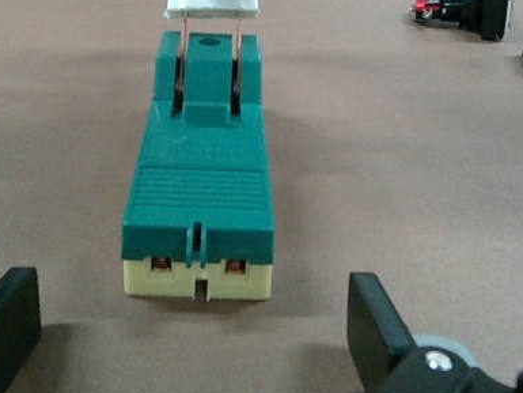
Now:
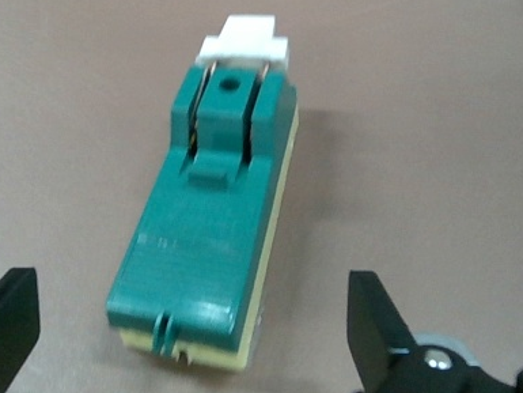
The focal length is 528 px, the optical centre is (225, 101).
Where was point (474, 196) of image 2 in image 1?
[427, 152]
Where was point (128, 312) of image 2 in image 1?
[152, 225]
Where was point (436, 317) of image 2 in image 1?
[432, 236]
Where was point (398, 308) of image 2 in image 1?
[397, 233]
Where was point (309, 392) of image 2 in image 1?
[340, 307]
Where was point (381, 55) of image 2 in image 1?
[310, 64]
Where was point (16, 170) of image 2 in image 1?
out of view
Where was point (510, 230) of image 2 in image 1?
[464, 172]
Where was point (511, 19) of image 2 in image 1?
[407, 43]
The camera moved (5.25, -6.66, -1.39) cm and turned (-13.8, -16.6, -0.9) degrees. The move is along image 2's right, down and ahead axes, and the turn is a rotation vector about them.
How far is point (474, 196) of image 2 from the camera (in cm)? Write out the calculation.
Match in image 1: (427, 152)
Lens distortion: small
Without the rotation = (427, 152) rotated by (13.8, 16.6, 0.9) degrees = (633, 26)
Disparity in y = 26 - 196 = -170 px
Pixels from centre = 26 - 101 = -75 px
Depth = (focal length * move down - pixels from centre * move ahead) / disparity = (528 * (-6.66) - (-75) * (-1.39)) / (-170) = (-3516.48 - 104.25) / (-170) = -3620.73 / (-170) = 21.3 cm
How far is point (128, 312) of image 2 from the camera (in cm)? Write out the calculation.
Match in image 1: (152, 225)
Lens distortion: small
Without the rotation = (152, 225) rotated by (13.8, 16.6, 0.9) degrees = (306, 95)
Disparity in y = 95 - 312 = -217 px
Pixels from centre = 95 - 101 = -6 px
Depth = (focal length * move down - pixels from centre * move ahead) / disparity = (528 * (-6.66) - (-6) * (-1.39)) / (-217) = (-3516.48 - 8.34) / (-217) = -3524.82 / (-217) = 16.2 cm
